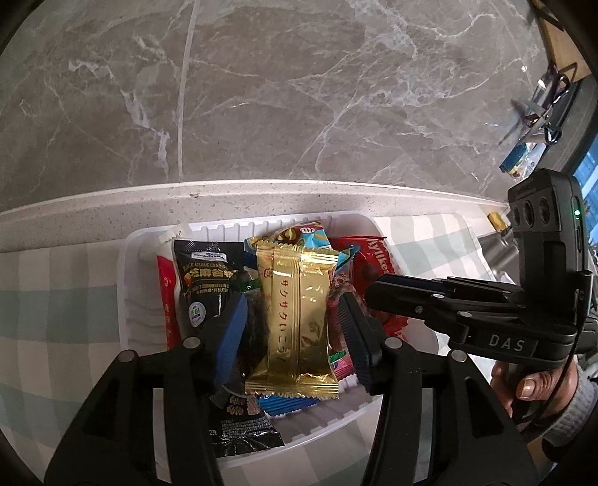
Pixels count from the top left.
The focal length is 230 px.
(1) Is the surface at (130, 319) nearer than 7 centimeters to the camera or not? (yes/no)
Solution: no
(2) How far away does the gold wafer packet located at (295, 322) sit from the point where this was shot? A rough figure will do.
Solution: 12 centimeters
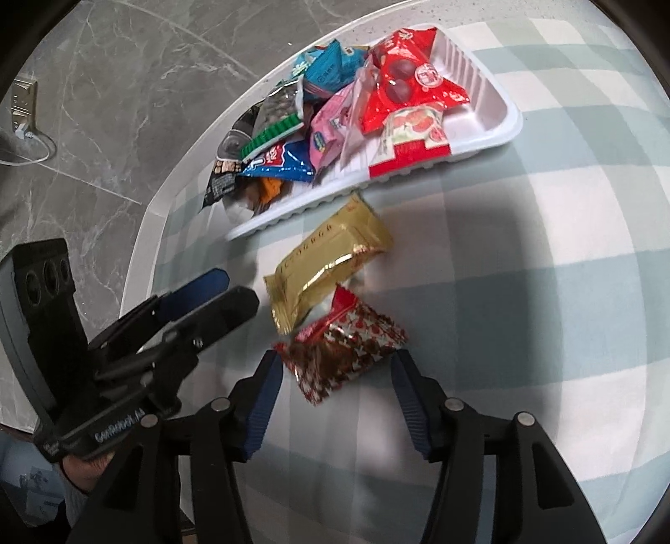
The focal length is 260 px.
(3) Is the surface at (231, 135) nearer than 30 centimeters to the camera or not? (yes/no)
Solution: yes
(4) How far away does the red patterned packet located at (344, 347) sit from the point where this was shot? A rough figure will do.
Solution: 13 centimeters
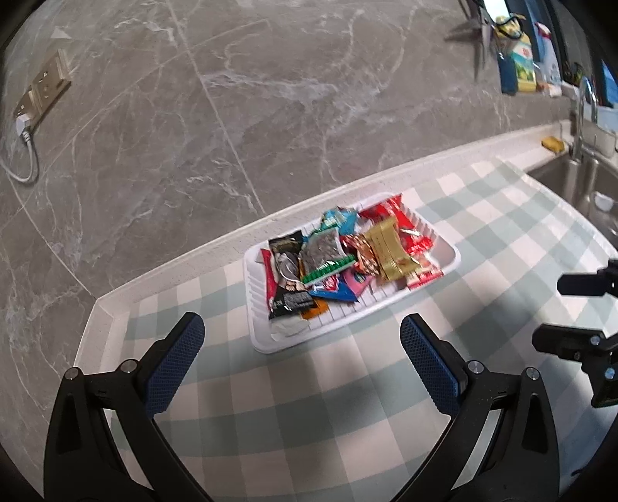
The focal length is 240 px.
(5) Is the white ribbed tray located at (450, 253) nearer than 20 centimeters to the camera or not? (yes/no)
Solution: no
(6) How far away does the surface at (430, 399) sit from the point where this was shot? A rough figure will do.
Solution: 17 centimeters
